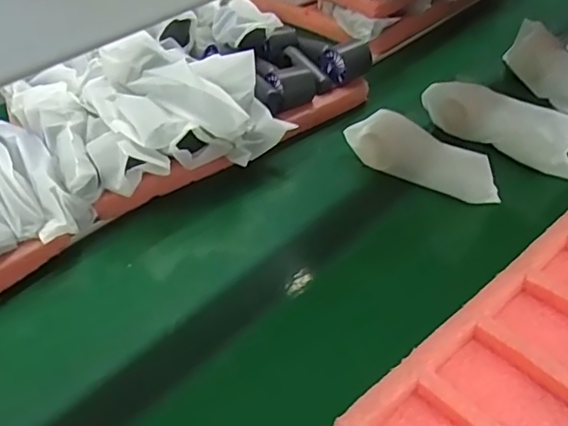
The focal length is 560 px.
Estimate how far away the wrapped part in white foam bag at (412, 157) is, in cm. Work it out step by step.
Endpoints: (343, 131), (496, 187)
True size ≈ 19.9 cm
Size in the image = √((496 − 343)² + (187 − 131)²) = 163 px
Depth = focal length × true size / size in the image = 560 × 19.9 / 163 = 68.4 cm
